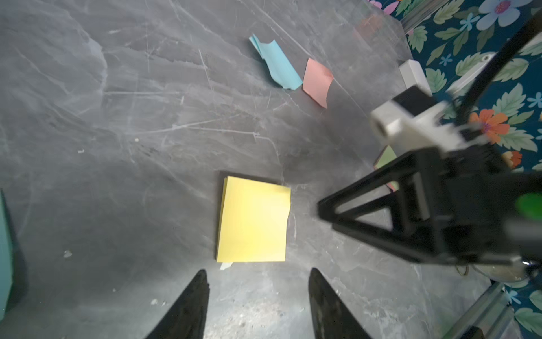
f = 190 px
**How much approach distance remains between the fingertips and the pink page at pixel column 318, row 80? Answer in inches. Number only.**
11.3

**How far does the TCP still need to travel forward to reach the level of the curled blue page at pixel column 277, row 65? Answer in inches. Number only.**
9.9

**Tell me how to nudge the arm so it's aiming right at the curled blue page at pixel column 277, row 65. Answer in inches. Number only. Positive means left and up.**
(-0.9, 3.6)

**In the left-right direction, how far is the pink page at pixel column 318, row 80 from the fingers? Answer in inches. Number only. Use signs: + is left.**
-3.8

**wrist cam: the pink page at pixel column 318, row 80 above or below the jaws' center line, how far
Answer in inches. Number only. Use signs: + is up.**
2.8

